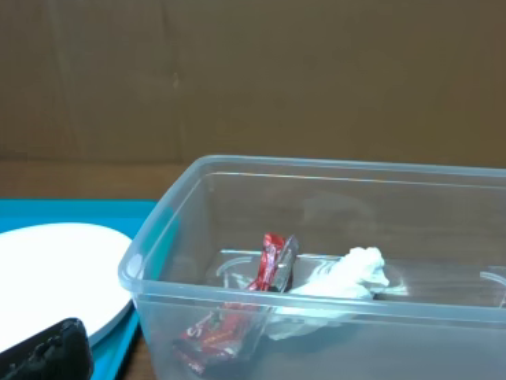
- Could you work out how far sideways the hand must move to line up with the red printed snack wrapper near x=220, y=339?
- 5.0 cm to the left
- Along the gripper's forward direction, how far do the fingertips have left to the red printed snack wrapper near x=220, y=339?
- around 13.4 cm
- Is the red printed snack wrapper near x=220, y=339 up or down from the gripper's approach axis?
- down
